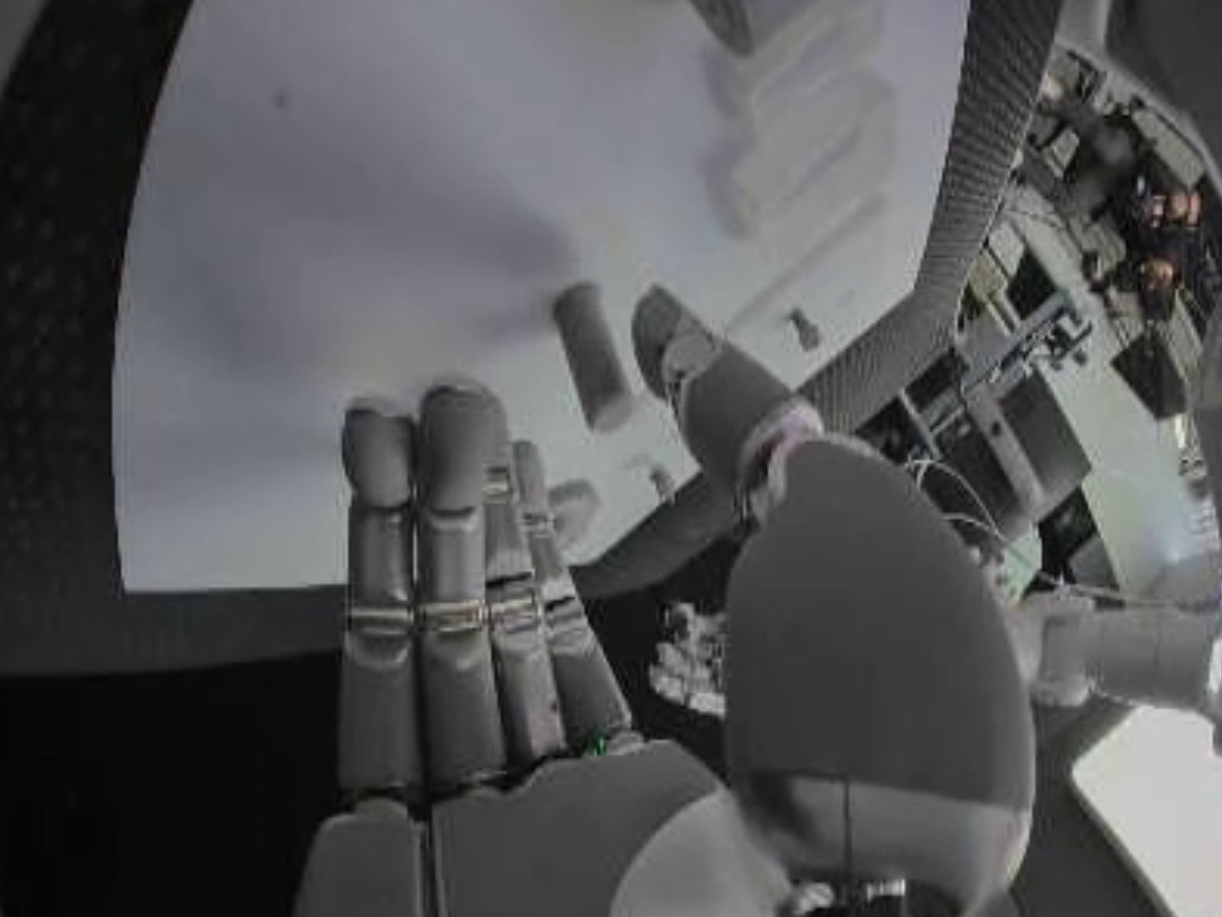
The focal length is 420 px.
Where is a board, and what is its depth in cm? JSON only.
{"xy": [380, 135], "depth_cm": 6.7}
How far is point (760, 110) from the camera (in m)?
0.114
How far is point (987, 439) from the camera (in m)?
1.002
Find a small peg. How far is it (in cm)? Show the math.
Position in the image: (595, 355)
Edges: (573, 289), (614, 426)
Size in the image = sqrt((614 - 573)**2 + (426 - 289)**2) = 143 px
True size ~ 4.1 cm
Distance = focal length * true size / size in the image = 420 * 4.1 / 143 = 12.0 cm
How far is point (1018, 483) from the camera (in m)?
0.939
